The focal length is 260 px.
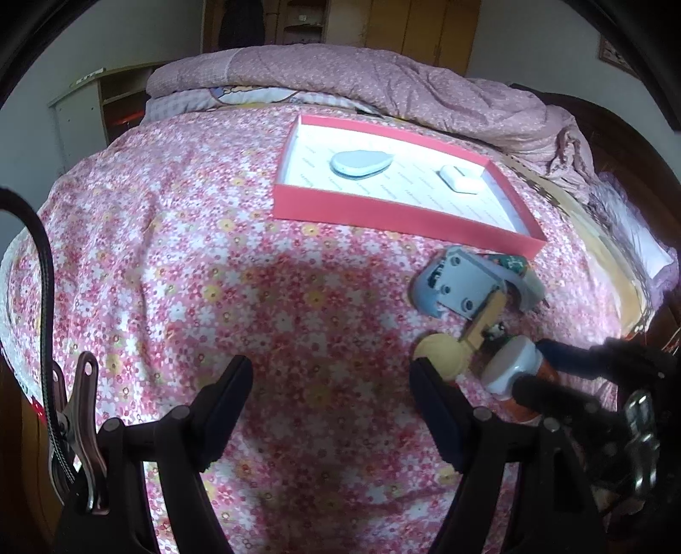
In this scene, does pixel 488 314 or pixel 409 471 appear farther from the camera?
pixel 488 314

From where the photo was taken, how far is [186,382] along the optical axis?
12.4 cm

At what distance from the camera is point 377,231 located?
206 millimetres

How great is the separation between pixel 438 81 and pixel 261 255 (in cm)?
81.6

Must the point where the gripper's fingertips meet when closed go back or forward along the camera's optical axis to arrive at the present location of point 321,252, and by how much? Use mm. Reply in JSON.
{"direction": "forward", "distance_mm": 55}

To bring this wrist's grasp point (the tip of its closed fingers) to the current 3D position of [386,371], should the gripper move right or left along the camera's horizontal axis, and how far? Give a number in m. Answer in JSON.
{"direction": "right", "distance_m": 0.033}

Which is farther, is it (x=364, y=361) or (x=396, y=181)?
(x=396, y=181)

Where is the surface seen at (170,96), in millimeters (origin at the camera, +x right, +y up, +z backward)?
(-487, 597, -516)

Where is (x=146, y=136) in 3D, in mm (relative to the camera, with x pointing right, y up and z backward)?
(-316, 267, -306)

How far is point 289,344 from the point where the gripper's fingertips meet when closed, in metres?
0.03

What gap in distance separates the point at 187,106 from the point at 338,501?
887mm

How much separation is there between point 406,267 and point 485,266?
6.7 cm

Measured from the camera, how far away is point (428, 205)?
0.24 meters

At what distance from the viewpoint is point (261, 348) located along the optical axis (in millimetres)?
143

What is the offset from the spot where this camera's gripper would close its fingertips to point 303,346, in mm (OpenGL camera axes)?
(-15, 4, -17)

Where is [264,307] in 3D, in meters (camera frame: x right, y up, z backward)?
(-0.040, -0.009, -0.157)

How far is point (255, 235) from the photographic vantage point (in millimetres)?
187

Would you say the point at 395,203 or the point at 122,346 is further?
the point at 395,203

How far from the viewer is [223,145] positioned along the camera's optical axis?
0.26m

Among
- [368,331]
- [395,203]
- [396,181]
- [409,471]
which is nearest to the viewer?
[409,471]

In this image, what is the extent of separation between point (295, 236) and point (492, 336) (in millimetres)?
164

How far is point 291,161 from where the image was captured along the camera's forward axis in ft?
0.81

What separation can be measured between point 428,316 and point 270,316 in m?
0.10

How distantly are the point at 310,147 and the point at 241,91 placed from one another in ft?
1.77

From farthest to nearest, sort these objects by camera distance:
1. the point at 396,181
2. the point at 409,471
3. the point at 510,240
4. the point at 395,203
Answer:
the point at 396,181 → the point at 510,240 → the point at 395,203 → the point at 409,471

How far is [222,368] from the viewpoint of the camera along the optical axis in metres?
0.13

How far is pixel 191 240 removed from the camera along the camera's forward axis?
17.9 centimetres
